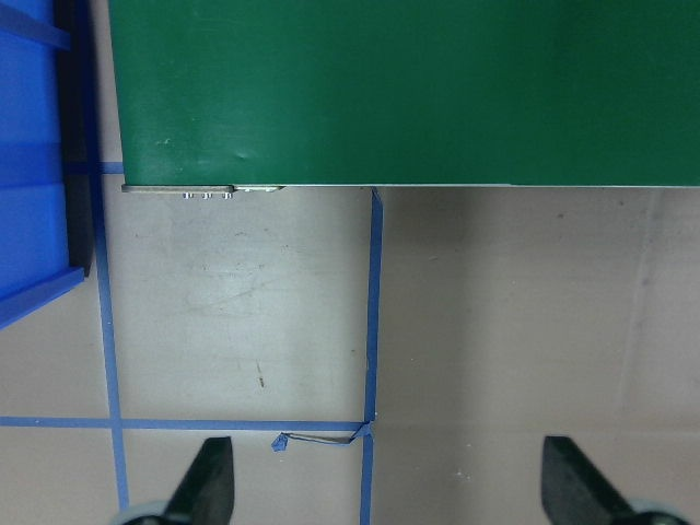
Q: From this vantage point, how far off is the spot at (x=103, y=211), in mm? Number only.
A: 435
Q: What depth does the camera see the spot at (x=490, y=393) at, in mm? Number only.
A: 479
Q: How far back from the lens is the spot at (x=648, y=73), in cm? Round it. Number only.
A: 35
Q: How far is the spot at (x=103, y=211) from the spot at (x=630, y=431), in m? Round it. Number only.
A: 0.53
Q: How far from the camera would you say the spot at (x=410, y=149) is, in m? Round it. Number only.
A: 0.36
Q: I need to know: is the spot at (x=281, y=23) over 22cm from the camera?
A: yes
